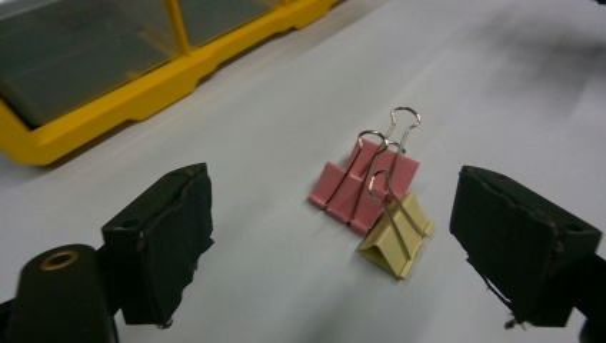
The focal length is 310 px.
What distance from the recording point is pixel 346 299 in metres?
0.163

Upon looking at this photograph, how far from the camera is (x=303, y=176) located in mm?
211

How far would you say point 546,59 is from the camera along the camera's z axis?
0.319 m

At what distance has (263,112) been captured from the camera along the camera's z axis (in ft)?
0.816

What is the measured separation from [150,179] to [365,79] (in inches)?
7.75

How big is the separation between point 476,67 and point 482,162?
0.418 feet

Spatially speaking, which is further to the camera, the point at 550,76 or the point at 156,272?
the point at 550,76

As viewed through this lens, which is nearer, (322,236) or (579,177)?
(322,236)

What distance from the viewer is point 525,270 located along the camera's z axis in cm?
7.2

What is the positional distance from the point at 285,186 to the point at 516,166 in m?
0.170

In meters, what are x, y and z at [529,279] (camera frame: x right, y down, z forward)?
(0.052, 0.025, 0.071)

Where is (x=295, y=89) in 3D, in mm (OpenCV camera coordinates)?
(-7, -71, 268)

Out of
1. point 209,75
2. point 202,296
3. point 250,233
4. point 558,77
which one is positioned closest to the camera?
point 202,296

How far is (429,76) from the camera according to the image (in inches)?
11.42

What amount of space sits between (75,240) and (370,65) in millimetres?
270

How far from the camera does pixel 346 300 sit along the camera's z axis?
16.3 cm

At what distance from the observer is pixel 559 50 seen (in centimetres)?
33.1

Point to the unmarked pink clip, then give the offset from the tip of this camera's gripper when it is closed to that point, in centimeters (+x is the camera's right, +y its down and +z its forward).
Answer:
(363,187), offset (2.6, 0.2, 7.0)
